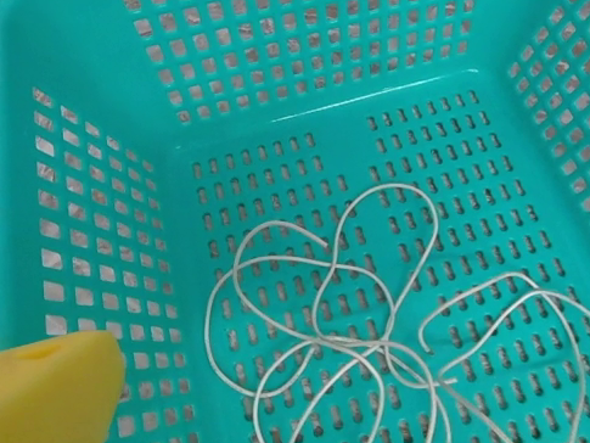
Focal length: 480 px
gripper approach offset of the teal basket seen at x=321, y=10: 17.0 centimeters
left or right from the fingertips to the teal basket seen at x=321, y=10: left
